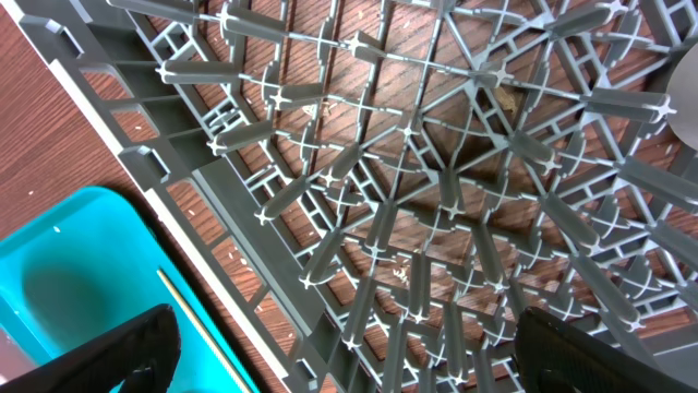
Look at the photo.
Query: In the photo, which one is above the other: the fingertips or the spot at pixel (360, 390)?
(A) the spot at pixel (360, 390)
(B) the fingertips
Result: (B)
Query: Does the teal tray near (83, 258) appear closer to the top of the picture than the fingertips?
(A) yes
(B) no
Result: (A)
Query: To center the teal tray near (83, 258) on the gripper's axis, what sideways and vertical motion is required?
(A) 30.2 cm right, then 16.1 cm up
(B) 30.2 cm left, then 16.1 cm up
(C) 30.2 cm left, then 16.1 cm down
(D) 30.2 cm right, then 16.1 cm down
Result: (C)
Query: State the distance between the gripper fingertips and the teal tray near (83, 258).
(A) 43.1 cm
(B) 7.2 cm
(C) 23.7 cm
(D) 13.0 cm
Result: (A)
